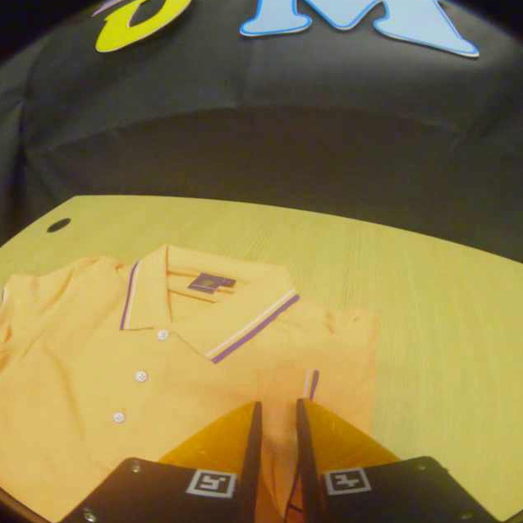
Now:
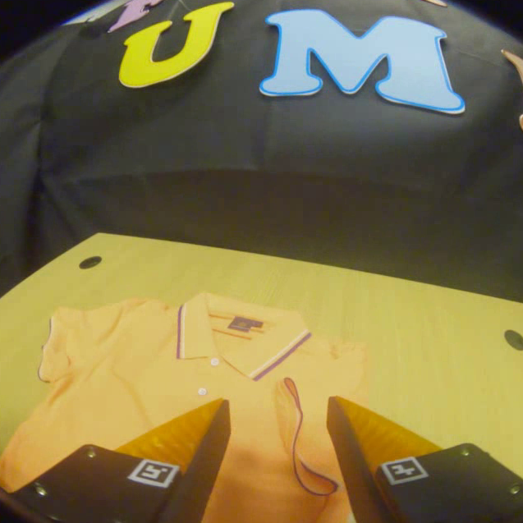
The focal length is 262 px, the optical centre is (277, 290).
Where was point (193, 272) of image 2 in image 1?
[162, 226]
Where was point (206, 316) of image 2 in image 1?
[163, 273]
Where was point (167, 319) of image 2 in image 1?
[118, 280]
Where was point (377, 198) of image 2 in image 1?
[384, 135]
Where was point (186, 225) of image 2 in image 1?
[162, 178]
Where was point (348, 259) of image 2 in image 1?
[351, 209]
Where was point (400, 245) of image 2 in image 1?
[414, 194]
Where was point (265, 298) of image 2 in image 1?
[243, 251]
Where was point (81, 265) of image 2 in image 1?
[49, 229]
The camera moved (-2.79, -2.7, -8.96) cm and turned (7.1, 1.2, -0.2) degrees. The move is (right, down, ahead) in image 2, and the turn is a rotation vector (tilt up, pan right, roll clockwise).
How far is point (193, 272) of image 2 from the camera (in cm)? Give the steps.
Same point in image 1: (162, 226)
Lens distortion: too large to triangulate
Depth ≈ 44.8 cm
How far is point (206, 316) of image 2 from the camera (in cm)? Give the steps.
Same point in image 1: (163, 273)
Lens distortion: too large to triangulate
Depth ≈ 33.7 cm
